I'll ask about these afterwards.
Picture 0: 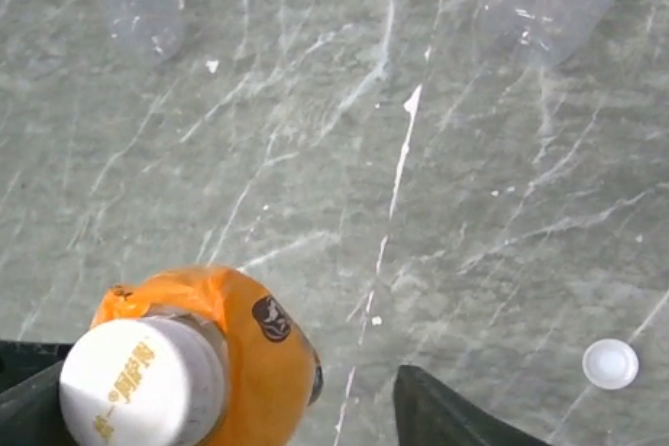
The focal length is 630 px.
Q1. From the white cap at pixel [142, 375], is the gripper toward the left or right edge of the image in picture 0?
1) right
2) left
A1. 1)

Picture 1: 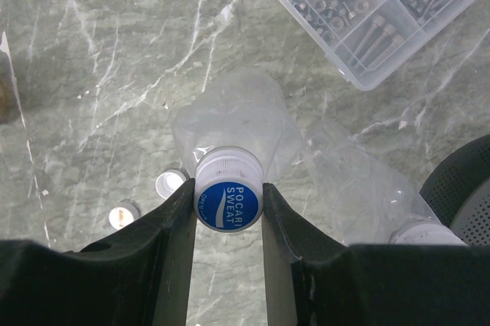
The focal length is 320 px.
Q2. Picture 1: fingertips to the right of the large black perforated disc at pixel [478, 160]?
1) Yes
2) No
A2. 2)

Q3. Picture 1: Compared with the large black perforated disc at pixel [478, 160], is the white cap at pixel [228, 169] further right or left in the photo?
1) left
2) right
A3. 1)

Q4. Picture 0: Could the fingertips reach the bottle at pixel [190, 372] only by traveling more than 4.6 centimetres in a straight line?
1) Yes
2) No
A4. 2)

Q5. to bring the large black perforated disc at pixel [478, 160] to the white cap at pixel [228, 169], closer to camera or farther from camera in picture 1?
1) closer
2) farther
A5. 1)

